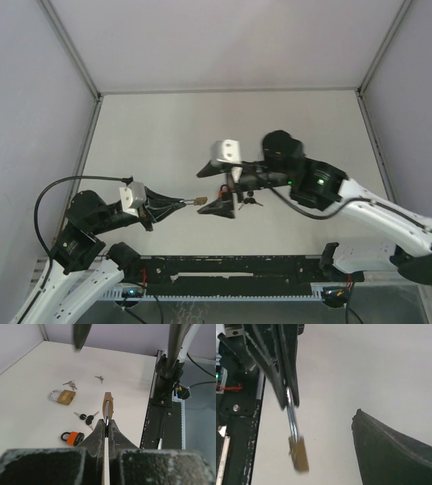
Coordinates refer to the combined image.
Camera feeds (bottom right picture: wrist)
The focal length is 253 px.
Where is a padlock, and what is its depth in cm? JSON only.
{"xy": [299, 453], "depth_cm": 20.0}
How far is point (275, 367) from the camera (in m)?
0.21
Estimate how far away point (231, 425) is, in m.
0.51
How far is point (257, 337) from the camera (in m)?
0.20
